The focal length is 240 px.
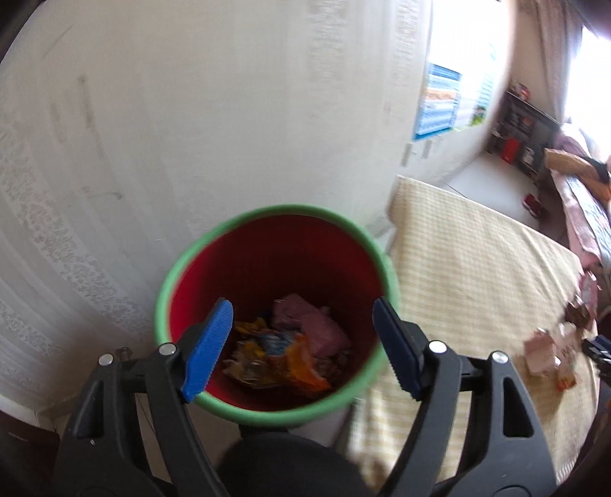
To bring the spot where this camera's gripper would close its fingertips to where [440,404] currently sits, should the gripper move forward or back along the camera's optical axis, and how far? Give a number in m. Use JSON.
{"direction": "back", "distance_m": 0.084}

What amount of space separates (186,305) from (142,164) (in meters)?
0.20

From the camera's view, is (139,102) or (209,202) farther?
(209,202)

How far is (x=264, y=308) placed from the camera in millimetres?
390

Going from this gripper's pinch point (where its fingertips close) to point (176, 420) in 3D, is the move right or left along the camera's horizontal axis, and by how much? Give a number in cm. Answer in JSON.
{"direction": "left", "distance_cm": 3.4}

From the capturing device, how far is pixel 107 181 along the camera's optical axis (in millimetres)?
228

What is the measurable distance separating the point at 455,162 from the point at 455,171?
0.345 feet

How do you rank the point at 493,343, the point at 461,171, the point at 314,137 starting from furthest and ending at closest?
1. the point at 461,171
2. the point at 314,137
3. the point at 493,343

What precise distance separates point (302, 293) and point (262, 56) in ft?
1.25

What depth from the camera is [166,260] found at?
0.38 m

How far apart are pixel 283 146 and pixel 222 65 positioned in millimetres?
188

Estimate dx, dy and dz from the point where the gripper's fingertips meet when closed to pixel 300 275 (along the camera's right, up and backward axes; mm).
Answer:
(-6, -16, -229)

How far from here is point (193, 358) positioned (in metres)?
0.07

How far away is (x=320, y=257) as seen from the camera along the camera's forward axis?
319 millimetres

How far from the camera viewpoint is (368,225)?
0.81 meters

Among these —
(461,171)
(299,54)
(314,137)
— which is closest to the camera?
(299,54)

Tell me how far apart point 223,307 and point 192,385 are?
1.79 inches

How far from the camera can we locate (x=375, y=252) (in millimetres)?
239

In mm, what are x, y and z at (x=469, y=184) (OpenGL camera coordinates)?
(1101, 384, -1247)

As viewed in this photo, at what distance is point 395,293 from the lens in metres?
0.21

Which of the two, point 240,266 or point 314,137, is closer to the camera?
point 240,266

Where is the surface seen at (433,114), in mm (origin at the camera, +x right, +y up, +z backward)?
(459, 452, -651)

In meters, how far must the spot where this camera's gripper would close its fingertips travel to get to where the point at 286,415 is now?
0.10

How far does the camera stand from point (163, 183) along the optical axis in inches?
11.57

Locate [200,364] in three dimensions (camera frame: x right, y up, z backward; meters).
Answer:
(-0.039, -0.046, -0.074)

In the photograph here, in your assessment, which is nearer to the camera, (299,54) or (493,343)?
(493,343)

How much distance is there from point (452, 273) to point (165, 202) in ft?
1.40
